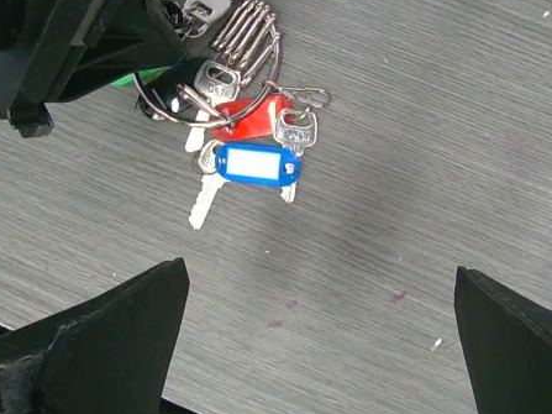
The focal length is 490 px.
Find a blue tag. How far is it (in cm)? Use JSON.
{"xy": [241, 162], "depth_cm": 27.2}
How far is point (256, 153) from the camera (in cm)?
27.1
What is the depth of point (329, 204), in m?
0.28
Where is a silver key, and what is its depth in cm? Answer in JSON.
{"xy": [214, 181], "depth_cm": 27.8}
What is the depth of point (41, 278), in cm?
28.7
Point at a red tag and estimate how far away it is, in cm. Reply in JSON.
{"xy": [257, 125], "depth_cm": 27.3}
